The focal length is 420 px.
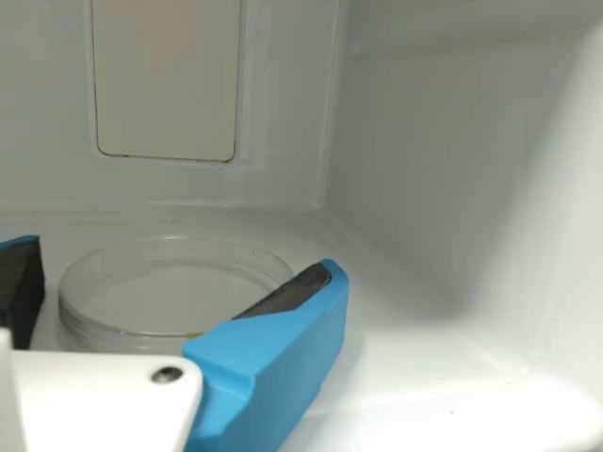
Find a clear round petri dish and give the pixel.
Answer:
(170, 293)

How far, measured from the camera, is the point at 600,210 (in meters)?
0.136

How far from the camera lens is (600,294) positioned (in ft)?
0.444
